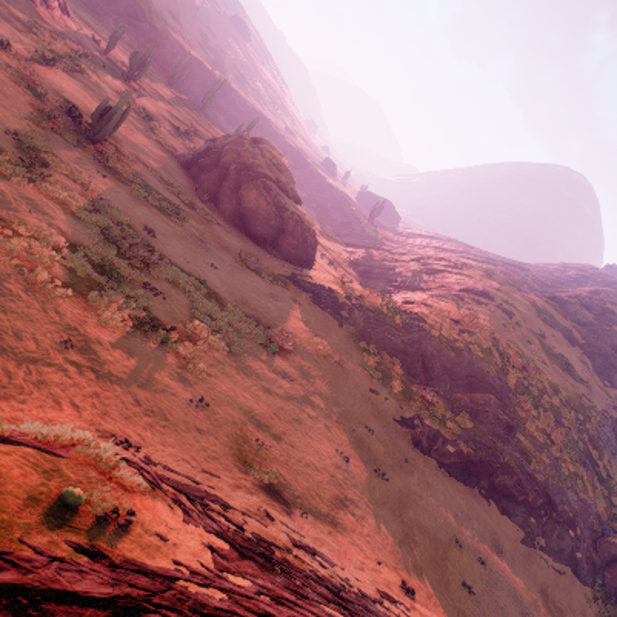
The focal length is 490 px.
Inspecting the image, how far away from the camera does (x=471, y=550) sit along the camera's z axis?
19.2 m

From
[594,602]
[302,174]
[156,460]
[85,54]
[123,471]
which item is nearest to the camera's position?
[123,471]

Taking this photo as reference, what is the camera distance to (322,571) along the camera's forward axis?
1004cm

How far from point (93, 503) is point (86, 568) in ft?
3.94

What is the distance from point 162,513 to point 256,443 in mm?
7776

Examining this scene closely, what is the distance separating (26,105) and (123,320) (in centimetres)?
1328

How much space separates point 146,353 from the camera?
14.3m

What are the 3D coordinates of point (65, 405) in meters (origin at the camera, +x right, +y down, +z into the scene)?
(-4.90, 2.03, 10.76)

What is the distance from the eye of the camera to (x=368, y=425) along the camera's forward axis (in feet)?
70.0

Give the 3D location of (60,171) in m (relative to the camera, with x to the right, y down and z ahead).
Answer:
(-8.95, -4.98, 19.86)

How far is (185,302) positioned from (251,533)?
10717 millimetres

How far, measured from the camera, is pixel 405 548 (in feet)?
51.1

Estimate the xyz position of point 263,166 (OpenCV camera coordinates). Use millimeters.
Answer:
(-2656, -9133, 33298)

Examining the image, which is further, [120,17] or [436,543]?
[120,17]

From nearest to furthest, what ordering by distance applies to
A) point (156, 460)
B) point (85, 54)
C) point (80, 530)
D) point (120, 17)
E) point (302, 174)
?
point (80, 530)
point (156, 460)
point (85, 54)
point (120, 17)
point (302, 174)

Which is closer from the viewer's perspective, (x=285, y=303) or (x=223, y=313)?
(x=223, y=313)

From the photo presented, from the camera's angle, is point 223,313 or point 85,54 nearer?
point 223,313

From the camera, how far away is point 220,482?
11.5 meters

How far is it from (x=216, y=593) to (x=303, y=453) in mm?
10753

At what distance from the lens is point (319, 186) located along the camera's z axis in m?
75.0

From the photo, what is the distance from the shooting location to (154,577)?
5.23m

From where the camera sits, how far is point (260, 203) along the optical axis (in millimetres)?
31589

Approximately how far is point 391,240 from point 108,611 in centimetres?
6624
